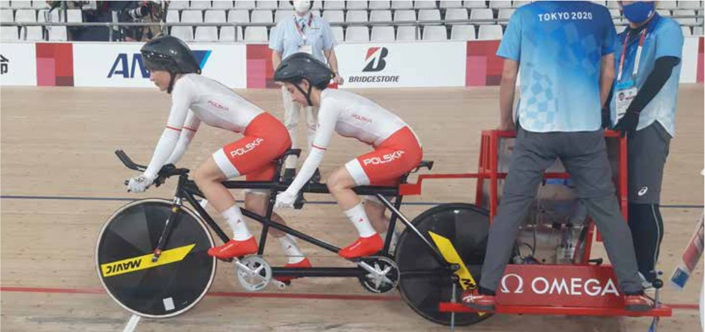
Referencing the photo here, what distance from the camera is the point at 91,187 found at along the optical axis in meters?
6.07

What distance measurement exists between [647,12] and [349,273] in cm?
172

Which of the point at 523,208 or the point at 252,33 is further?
the point at 252,33

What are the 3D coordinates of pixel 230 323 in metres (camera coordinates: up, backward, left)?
(-0.74, -3.67, 0.58)

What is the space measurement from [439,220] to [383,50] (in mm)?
8192

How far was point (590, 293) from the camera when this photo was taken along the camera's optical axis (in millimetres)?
3309

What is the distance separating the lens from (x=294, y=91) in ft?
11.5

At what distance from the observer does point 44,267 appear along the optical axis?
4.42 metres

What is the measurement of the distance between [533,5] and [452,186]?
325cm

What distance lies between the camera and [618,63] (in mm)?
3367

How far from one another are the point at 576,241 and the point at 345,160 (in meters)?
3.65

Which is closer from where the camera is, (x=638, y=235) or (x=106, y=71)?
(x=638, y=235)

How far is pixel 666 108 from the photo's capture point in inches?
129

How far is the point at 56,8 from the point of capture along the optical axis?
42.8ft

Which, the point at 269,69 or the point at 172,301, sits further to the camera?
the point at 269,69

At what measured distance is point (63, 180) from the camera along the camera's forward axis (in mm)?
6270

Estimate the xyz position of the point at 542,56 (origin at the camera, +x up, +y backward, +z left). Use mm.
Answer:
(433, -3059, -749)

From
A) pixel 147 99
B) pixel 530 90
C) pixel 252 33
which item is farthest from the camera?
pixel 252 33

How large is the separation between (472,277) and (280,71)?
4.16ft

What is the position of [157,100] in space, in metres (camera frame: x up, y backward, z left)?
(0.89, -10.47, 2.63)

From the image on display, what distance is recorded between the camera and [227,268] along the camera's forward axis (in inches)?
173

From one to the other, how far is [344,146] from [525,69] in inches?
179

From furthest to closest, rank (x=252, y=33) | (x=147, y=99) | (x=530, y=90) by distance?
(x=252, y=33), (x=147, y=99), (x=530, y=90)
